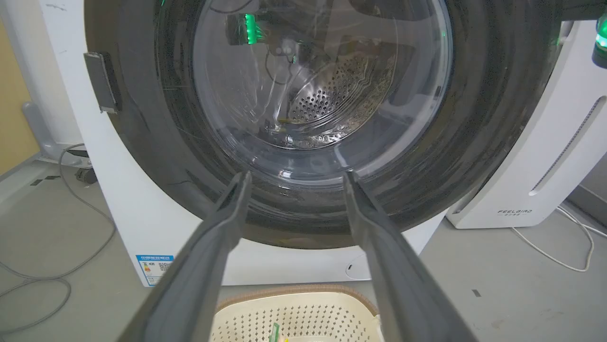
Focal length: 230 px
Depth comparison of the point at x=548, y=227 and the point at x=183, y=145: the farther is the point at x=548, y=227.
Depth comparison of the point at x=53, y=273 and the point at x=340, y=324: the farther is the point at x=53, y=273.
Depth comparison of the point at x=273, y=31 and the point at x=234, y=267: the farther is the point at x=234, y=267.
Taking depth into account, the point at x=53, y=273 and the point at x=273, y=31 are 0.721 meters apart.
From the lens, the point at x=300, y=313 is about 0.423 meters away.
The distance from the point at x=234, y=267 to the point at x=548, y=227 is 1.146 meters.
